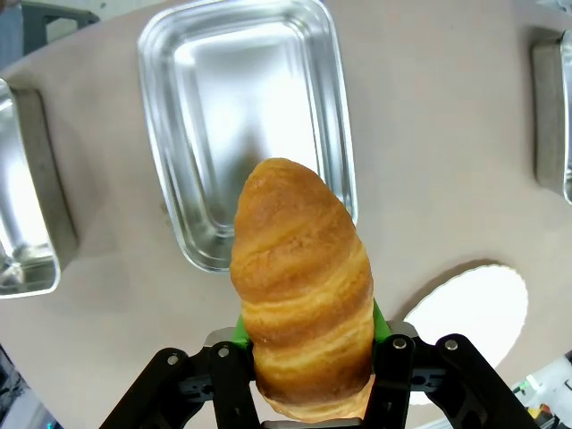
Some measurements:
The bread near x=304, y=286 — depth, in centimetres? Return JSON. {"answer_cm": 9.9}
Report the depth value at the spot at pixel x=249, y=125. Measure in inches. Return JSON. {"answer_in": 9.7}
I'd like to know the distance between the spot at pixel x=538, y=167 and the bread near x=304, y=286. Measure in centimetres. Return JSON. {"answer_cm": 33.9}
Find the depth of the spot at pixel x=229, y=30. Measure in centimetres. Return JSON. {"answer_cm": 20.4}
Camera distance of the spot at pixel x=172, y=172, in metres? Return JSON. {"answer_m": 0.216}
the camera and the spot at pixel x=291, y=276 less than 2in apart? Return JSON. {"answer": false}
